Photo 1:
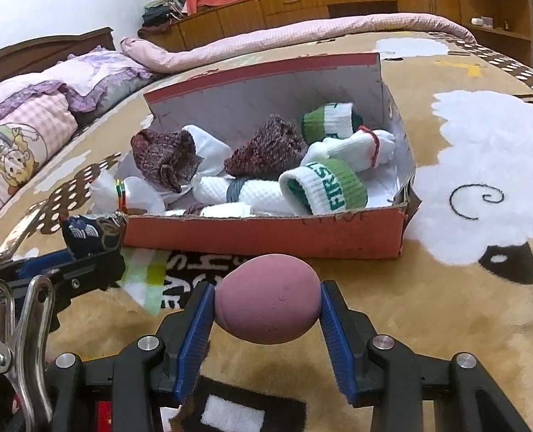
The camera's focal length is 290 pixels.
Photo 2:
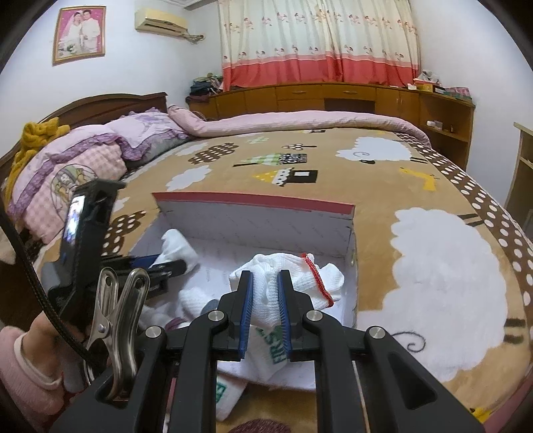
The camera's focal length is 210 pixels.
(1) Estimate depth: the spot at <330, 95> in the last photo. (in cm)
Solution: 188.6 centimeters
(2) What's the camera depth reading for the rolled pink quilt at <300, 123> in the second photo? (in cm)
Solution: 101.0 centimeters
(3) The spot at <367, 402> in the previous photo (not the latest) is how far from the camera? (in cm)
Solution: 6.2 centimeters
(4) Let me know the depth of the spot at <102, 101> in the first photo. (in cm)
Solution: 96.3 centimeters
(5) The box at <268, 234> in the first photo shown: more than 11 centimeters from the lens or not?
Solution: yes
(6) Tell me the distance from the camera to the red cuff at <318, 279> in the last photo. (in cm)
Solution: 12.2 centimeters
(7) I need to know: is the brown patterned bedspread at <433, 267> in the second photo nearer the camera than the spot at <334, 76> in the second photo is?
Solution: yes
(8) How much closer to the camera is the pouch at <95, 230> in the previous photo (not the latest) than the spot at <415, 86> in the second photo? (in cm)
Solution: 120.7 centimeters
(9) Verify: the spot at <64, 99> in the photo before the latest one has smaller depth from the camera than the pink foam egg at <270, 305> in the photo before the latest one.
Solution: no
